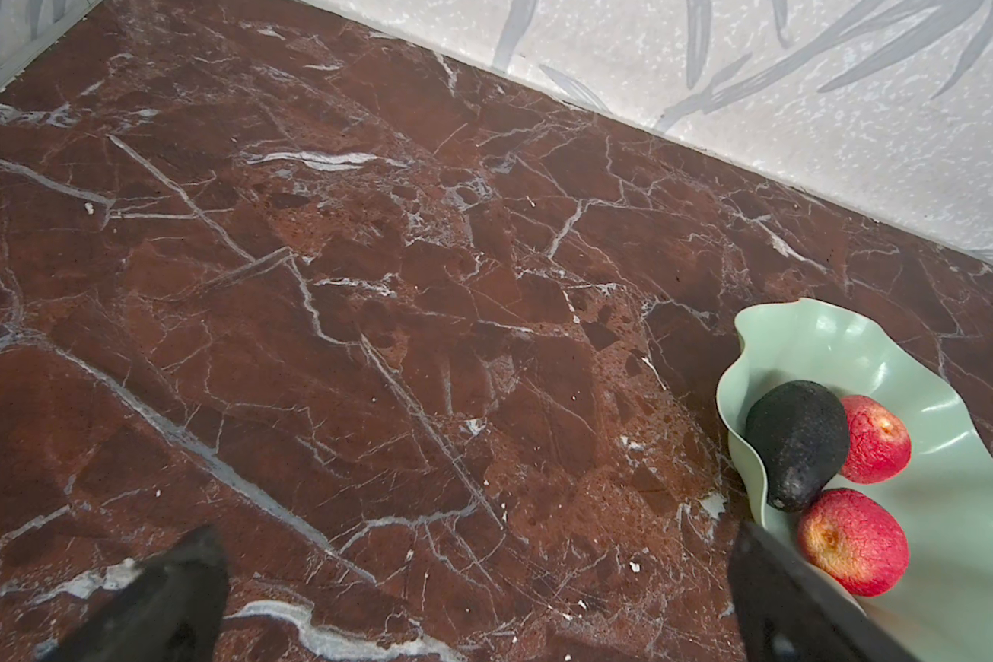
| Image-frame vertical shift to point the fingers at the fruit bowl near 968,612 | down |
| the untouched avocado near 795,428 z distance from camera (millimeters) | 339 |
| the fruit bowl near 968,612 left/right of gripper | right |
| side offset from the fingertips to the untouched avocado near 795,428 (millimeters; count left as positive) | -215 |
| the fruit bowl near 968,612 depth from viewpoint (millimeters) | 316 |
